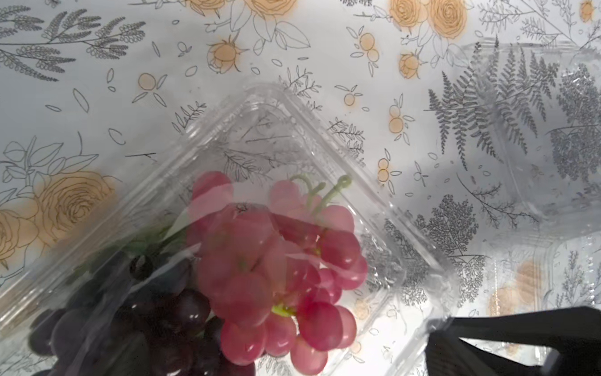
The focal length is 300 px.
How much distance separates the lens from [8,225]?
14.7 cm

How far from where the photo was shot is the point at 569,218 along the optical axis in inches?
12.20

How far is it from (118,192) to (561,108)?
1.246 feet

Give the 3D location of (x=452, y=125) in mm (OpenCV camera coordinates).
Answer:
(122, -48, 250)

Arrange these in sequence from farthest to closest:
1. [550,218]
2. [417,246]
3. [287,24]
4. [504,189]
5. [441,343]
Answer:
[550,218] → [504,189] → [417,246] → [287,24] → [441,343]

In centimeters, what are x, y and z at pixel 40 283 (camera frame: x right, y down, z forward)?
(-13.8, 4.7, 15.4)

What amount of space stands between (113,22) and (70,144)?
0.067 meters

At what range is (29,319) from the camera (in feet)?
0.502

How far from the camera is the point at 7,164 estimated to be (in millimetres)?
145

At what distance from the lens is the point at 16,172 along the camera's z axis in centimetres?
14.6

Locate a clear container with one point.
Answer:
(384,228)

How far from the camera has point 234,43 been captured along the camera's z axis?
0.598 ft

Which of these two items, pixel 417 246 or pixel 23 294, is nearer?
pixel 23 294

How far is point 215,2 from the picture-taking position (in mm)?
176

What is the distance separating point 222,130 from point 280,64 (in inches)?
2.22

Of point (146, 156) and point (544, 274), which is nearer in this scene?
point (146, 156)

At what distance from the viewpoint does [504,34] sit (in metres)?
0.265
